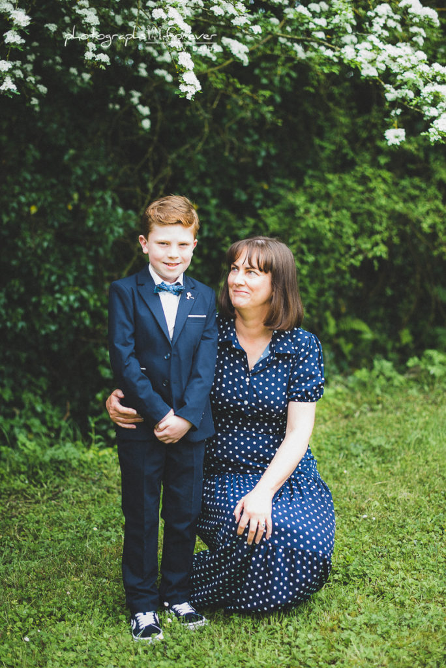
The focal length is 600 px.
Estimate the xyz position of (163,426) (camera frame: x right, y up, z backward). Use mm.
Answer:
(-225, -351, -2268)

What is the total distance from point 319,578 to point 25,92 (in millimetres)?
2699

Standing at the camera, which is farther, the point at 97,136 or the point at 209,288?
the point at 97,136

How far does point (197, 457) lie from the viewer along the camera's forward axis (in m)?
2.44

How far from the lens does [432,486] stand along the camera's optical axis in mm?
3484

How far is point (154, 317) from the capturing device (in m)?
2.33

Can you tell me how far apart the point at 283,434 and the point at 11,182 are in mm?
2731

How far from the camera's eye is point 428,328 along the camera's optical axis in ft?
20.5

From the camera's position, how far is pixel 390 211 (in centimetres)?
561

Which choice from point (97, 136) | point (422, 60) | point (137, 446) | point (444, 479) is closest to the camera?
point (137, 446)

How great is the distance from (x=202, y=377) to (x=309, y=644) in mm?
1097

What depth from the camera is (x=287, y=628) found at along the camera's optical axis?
94.1 inches

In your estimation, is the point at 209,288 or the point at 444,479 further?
the point at 444,479

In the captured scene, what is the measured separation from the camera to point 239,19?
8.76ft

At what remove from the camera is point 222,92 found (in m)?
4.69

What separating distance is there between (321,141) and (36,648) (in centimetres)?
454

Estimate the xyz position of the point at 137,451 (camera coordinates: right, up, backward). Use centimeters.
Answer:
(-34, -46, -237)

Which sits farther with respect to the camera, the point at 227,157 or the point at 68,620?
the point at 227,157

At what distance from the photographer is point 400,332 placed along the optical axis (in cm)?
622

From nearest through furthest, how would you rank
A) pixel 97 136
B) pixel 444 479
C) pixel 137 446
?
pixel 137 446 < pixel 444 479 < pixel 97 136

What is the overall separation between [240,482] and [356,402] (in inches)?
106

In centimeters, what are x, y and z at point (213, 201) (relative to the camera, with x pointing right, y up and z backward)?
(-8, 111, -504)

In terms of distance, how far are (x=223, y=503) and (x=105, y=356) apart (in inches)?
95.2
